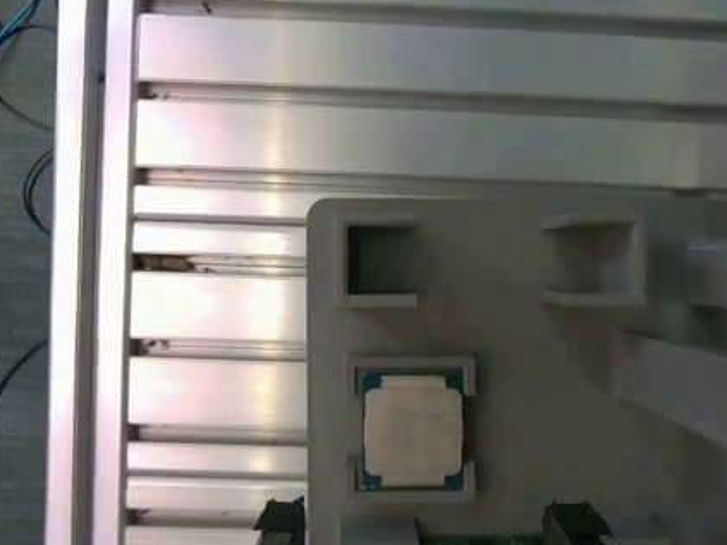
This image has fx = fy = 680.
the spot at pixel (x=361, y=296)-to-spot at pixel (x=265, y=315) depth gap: 4 cm
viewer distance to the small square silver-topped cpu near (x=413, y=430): 30 cm
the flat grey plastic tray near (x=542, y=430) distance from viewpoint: 31 cm
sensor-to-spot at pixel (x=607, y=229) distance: 30 cm
